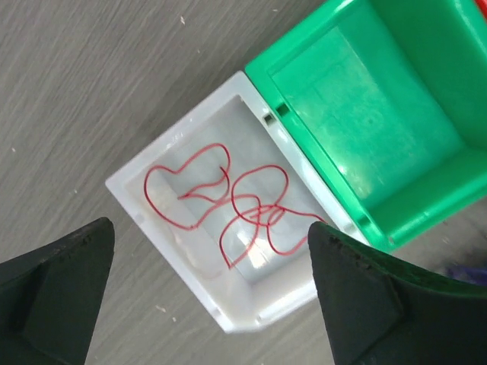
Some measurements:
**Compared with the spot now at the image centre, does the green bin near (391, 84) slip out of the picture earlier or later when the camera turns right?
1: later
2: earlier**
1

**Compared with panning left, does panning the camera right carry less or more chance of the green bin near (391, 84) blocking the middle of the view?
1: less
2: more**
2

